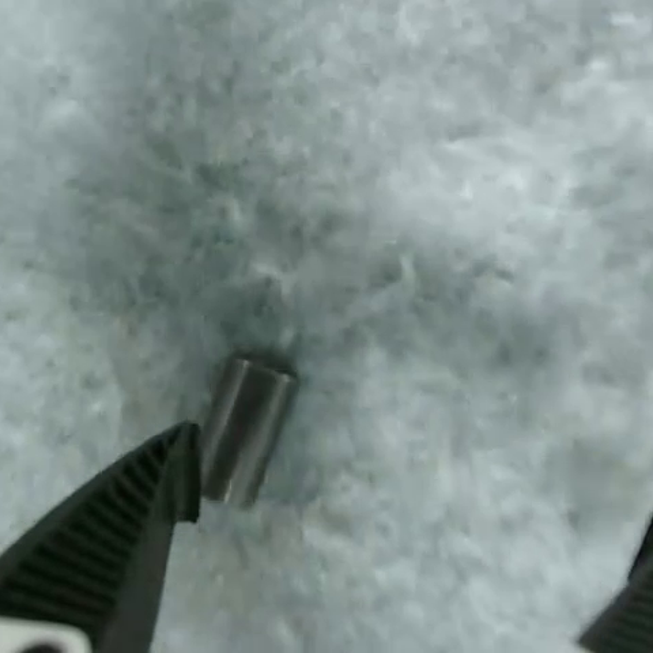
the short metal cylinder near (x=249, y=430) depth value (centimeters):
14.2
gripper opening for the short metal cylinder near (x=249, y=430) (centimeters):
1.8
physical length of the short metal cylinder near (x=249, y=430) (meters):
0.034
